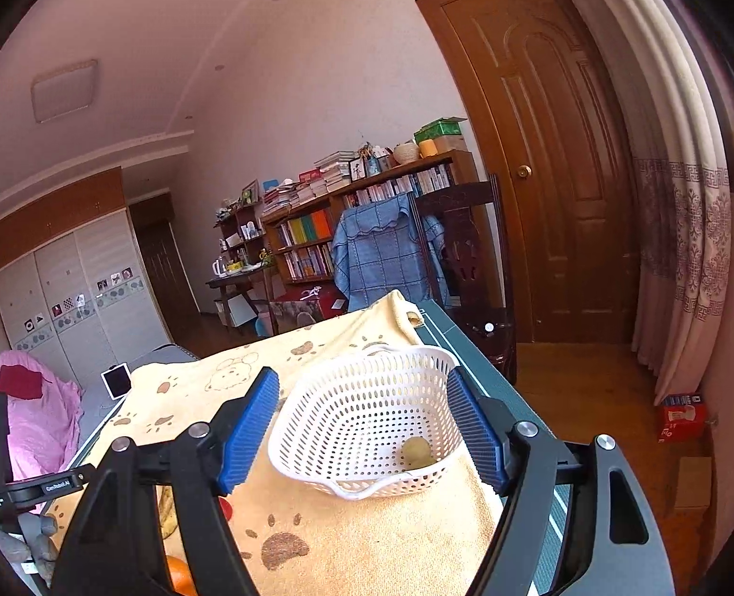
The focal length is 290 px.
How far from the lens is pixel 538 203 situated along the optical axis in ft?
3.88

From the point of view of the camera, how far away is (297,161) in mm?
2018

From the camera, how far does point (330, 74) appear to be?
5.025 ft

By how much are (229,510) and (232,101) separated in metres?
3.25

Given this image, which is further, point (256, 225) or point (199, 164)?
point (199, 164)

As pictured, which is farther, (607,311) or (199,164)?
(199,164)

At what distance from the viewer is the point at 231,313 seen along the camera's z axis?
10.229 feet

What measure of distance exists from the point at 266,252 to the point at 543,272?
7.674ft

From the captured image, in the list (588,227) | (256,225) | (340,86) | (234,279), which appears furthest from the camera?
(256,225)

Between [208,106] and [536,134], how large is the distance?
11.227 ft

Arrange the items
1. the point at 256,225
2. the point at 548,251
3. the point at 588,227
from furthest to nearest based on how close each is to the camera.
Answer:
the point at 256,225 > the point at 548,251 > the point at 588,227

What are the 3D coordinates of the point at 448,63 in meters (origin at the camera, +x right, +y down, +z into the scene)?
(0.429, -1.208, 1.111)

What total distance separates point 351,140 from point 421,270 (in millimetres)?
995

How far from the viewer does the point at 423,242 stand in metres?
1.25

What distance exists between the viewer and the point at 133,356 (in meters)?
2.77

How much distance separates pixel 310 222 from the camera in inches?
78.21

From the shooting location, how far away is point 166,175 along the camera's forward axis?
369.2 centimetres

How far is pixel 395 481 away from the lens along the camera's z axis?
6.21 inches

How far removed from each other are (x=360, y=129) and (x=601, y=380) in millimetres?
1887

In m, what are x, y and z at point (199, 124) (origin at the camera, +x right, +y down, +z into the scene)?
(-2.129, -2.218, 2.800)

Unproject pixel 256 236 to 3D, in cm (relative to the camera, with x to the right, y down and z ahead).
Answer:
(-103.2, -57.6, 256.0)

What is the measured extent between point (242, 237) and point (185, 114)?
6.405 ft

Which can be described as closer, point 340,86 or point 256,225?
point 340,86
